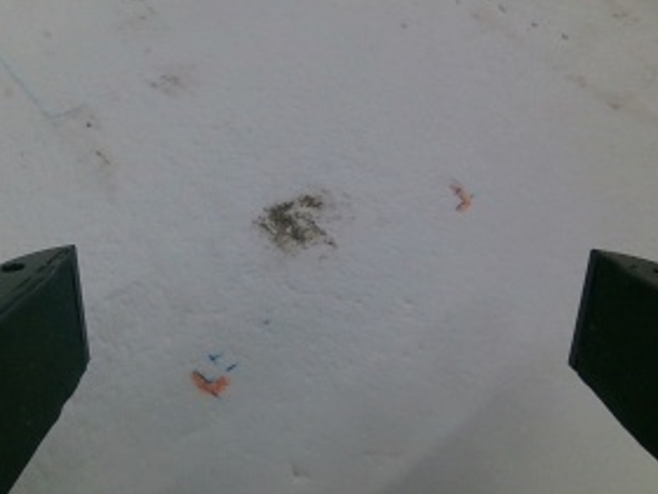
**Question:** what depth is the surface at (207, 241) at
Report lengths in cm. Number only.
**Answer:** 14.1

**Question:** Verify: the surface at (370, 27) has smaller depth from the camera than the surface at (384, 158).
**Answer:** No.

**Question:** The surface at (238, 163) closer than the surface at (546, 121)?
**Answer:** Yes.

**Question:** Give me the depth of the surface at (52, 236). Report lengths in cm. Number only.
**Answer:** 13.2

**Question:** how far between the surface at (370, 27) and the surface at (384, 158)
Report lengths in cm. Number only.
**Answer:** 7.6

